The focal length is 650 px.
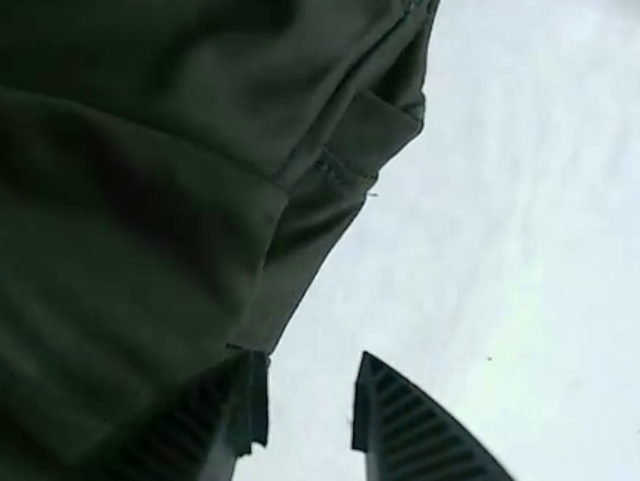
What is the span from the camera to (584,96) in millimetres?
180

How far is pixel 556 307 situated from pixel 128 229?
12.1 centimetres

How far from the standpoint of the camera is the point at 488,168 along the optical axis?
7.07 inches

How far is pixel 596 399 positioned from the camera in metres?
0.193

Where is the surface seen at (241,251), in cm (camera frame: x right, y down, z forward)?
(-2.0, 0.3, 16.8)

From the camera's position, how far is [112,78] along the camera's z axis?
0.531 ft

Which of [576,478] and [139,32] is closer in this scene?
[139,32]

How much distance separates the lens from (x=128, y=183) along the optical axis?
0.544 feet

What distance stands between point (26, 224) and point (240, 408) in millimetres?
85

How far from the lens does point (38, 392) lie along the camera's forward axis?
0.168 meters

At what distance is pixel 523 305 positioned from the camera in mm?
186

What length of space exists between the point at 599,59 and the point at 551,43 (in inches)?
0.55

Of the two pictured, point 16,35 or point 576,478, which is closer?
point 16,35

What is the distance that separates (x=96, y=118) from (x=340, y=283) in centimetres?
7.6

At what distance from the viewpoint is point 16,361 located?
6.54 inches

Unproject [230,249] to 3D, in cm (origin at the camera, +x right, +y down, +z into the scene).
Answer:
(-2.3, 0.2, 16.8)

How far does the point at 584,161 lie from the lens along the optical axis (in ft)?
0.599

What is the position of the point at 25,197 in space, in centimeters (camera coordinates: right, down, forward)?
(-7.5, -1.1, 16.5)

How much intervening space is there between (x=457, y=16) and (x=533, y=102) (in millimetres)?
31
